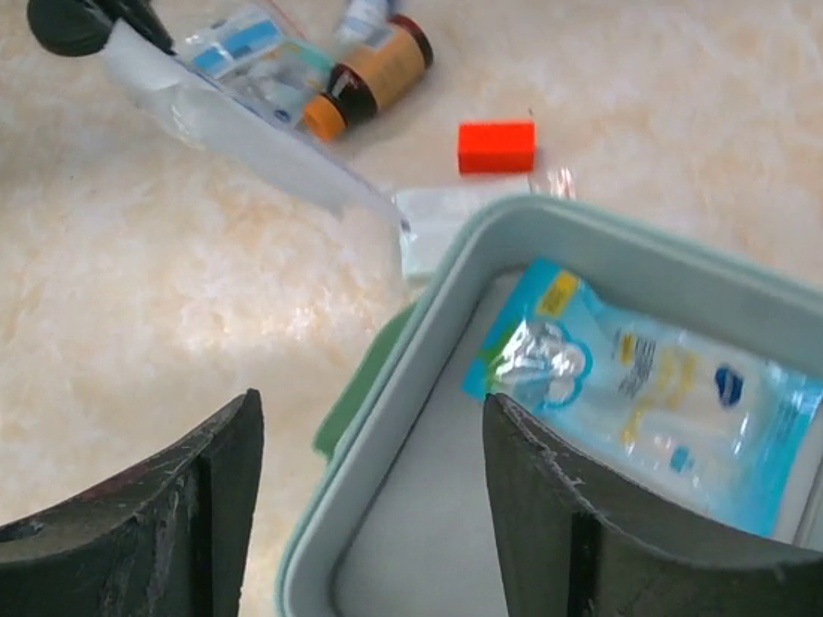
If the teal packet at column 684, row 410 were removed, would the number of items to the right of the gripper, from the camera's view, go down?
yes
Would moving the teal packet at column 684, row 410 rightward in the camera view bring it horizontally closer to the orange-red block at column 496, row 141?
no
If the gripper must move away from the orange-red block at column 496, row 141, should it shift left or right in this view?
left
